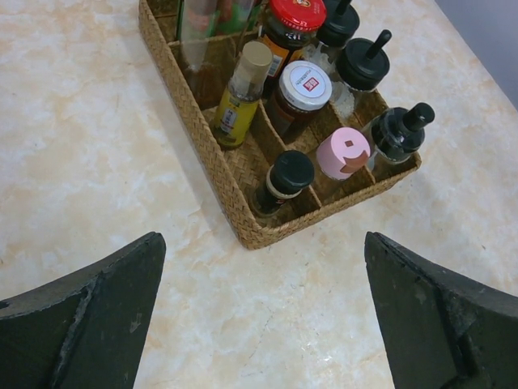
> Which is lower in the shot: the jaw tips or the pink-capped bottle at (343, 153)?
the jaw tips
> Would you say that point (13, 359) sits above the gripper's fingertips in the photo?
no
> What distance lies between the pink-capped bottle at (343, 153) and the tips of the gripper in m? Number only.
0.235
